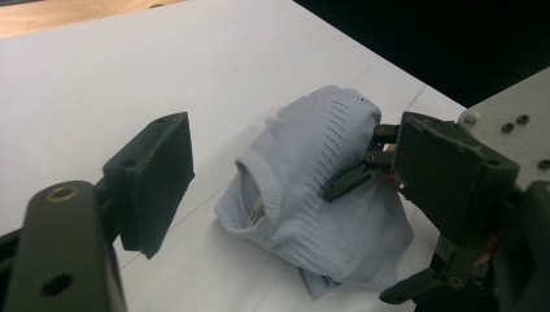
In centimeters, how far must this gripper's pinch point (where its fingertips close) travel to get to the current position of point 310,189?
10.4

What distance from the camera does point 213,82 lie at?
36.3 centimetres

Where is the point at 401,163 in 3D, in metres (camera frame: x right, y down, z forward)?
(0.046, 0.003, 0.101)

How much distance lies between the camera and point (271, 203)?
197 millimetres

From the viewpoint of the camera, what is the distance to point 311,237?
0.214 metres

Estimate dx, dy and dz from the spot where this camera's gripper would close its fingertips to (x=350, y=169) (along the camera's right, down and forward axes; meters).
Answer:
(0.048, 0.003, 0.102)

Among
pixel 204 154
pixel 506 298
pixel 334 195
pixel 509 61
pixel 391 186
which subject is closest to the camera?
pixel 506 298

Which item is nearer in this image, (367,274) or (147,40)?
(367,274)

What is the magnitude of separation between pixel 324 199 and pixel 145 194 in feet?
0.530

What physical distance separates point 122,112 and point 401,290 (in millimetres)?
298

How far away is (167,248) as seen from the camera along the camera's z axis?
0.223m

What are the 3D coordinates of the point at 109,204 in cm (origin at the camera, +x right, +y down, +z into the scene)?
(-4.3, 1.3, 7.3)

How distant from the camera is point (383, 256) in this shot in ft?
0.770

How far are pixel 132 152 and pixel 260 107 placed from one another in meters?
0.288

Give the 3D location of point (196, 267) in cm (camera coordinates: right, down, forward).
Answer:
(-6.2, 8.7, 22.1)

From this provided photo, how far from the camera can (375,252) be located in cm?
22.9

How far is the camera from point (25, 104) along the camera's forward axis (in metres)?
0.268

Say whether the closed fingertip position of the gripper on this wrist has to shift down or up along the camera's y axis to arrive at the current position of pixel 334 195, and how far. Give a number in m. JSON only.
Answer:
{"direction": "down", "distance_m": 0.022}

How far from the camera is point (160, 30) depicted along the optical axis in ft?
1.312

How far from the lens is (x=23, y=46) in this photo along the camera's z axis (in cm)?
31.4

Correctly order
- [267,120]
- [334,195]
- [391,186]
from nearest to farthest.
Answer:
[334,195] → [391,186] → [267,120]

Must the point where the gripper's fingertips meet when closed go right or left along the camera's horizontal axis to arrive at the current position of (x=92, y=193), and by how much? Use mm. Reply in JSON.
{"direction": "left", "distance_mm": 55}

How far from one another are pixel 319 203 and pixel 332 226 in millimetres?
22

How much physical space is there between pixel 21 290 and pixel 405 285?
0.641ft

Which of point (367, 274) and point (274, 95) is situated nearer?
point (367, 274)

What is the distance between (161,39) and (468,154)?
411 millimetres

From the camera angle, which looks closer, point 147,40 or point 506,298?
point 506,298
